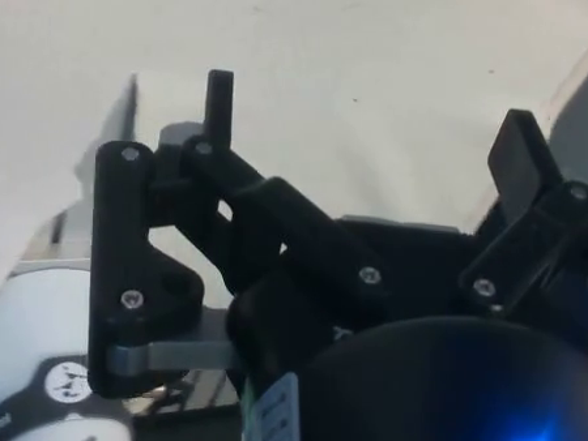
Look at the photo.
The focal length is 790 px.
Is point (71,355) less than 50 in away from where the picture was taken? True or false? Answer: True.
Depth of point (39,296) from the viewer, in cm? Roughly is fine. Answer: Roughly 69 cm.
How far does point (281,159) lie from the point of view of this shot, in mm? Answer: Roughly 714 mm.
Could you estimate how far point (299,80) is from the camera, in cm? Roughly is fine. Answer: Roughly 65 cm.
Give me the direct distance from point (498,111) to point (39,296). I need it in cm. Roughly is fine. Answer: Roughly 45 cm.
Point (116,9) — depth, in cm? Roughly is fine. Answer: Roughly 55 cm.
